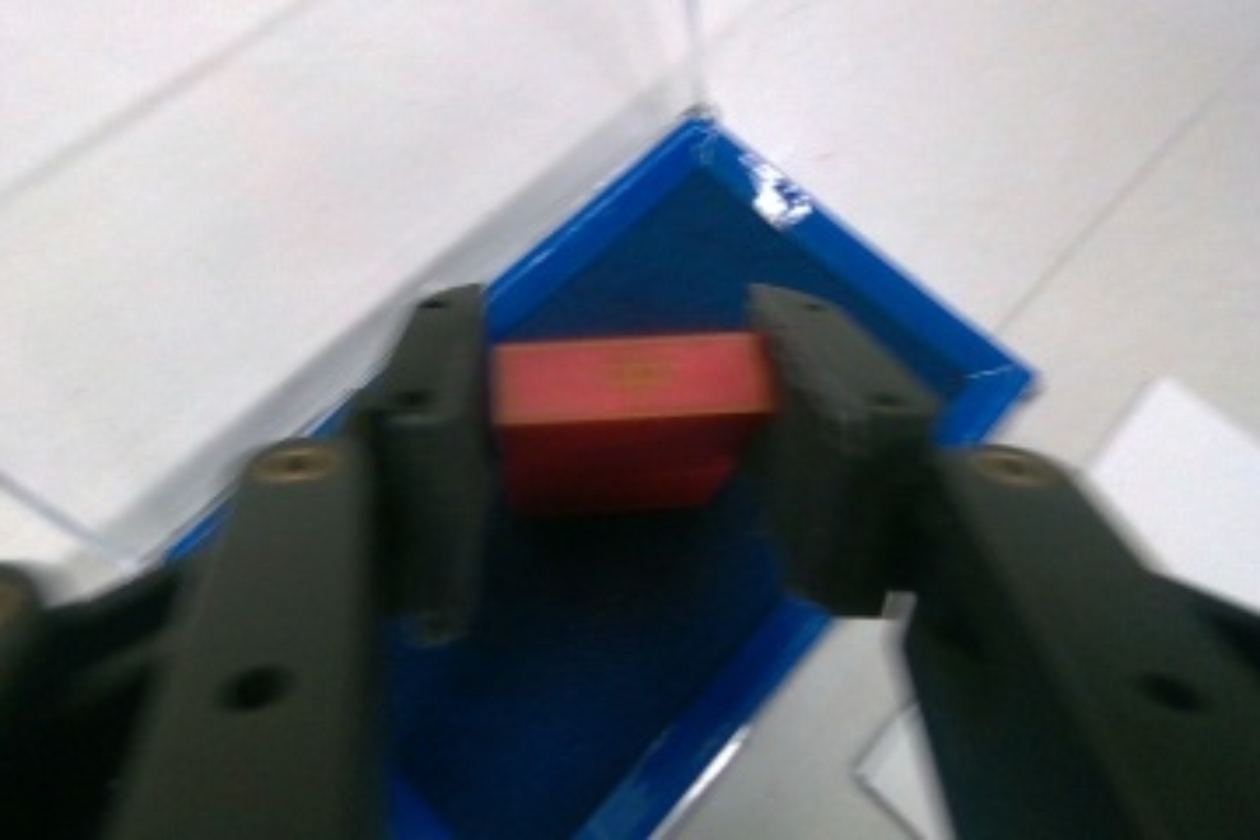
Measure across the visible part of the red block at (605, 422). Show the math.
Actual span ≈ 3.3 cm
Edges: (498, 427), (761, 417)
Span in the image = √((761 − 498)² + (427 − 417)²) = 263 px
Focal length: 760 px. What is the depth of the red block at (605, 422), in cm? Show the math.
Distance = focal length × actual span ÷ span in the image = 760 × 3.3 ÷ 263 = 9.5 cm
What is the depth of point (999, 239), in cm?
16.6
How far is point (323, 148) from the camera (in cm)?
16.8
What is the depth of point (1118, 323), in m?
0.159
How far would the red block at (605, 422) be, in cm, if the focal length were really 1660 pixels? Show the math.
Distance = focal length × actual span ÷ span in the image = 1660 × 3.3 ÷ 263 = 20.8 cm
